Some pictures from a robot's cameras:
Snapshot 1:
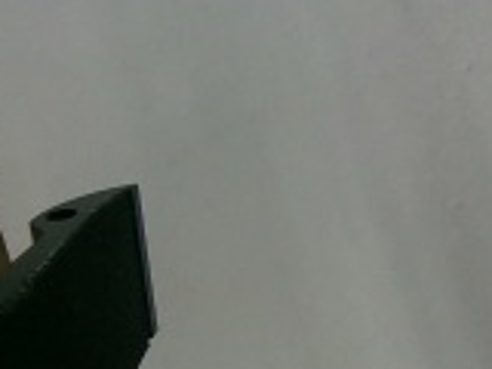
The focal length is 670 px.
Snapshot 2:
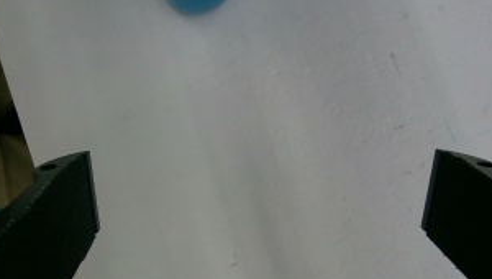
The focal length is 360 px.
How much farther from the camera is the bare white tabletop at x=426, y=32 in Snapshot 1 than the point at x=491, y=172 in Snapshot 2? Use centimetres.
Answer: 12.8 centimeters
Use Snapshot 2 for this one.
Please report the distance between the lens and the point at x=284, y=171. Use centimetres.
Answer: 22.2 centimeters
